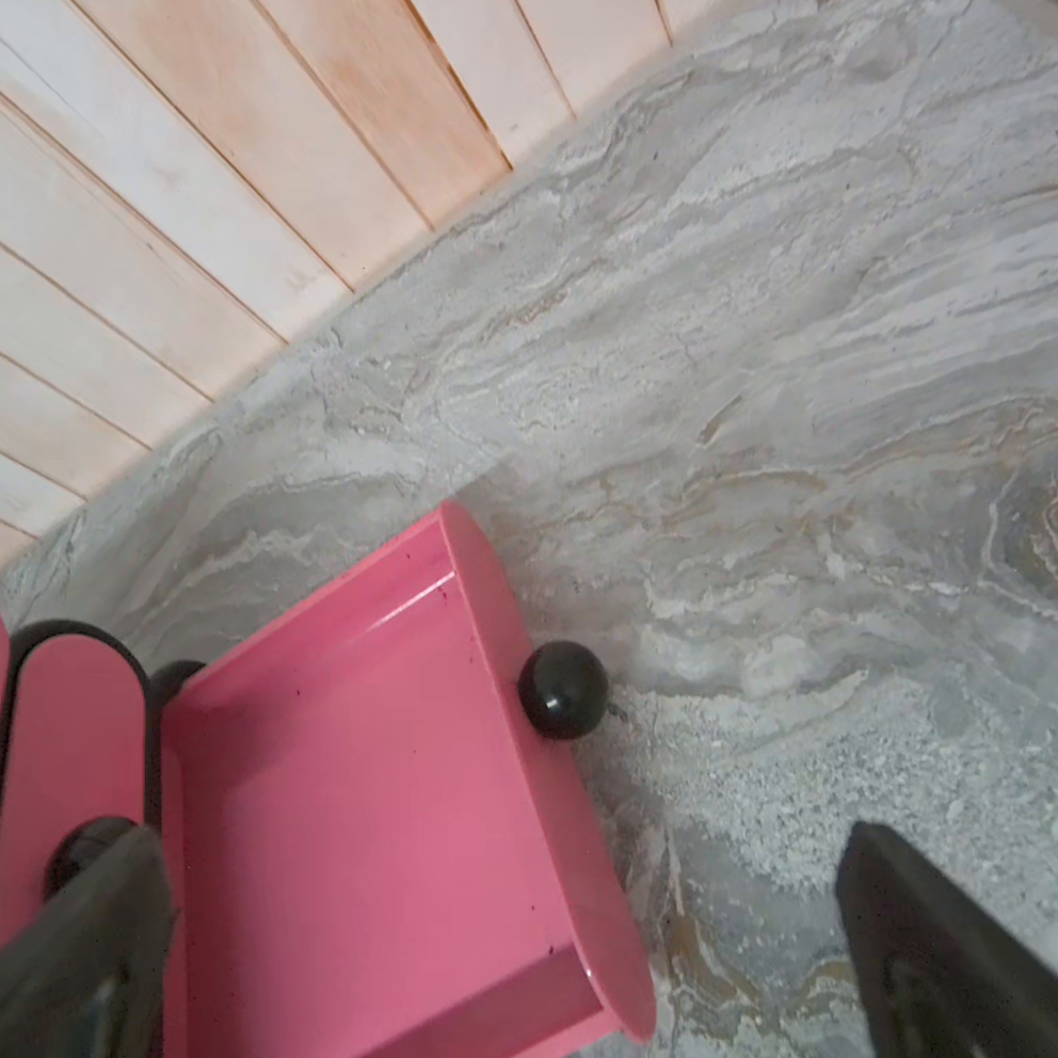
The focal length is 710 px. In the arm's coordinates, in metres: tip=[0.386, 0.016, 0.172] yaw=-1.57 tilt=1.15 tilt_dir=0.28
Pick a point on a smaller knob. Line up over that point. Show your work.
Smaller knob: pixel (565, 687)
Going straight down, the gripper lands at: (810, 939)
Offset right in the image ≈ -0.057 m
Offset up in the image ≈ 0.067 m
Image right, in the arm's axes = (cos(yaw), sin(yaw)) = (cos(-1.57), sin(-1.57)) = (0.001, -1.000)
Image up, in the arm's axes = (-sin(yaw), cos(yaw)) = (1.000, 0.001)
Move = offset right × image right + offset up × image up = -0.057 × (0.001, -1.000) + 0.067 × (1.000, 0.001) = (0.067, 0.057) m
New position = tip + move = (0.386, 0.016) + (0.067, 0.057) = (0.453, 0.073) m
Distance to move = √(0.067² + 0.057²) = 0.088 m
Already lined up (within 0.02 m)? 0.088 ≥ 0.02, so no
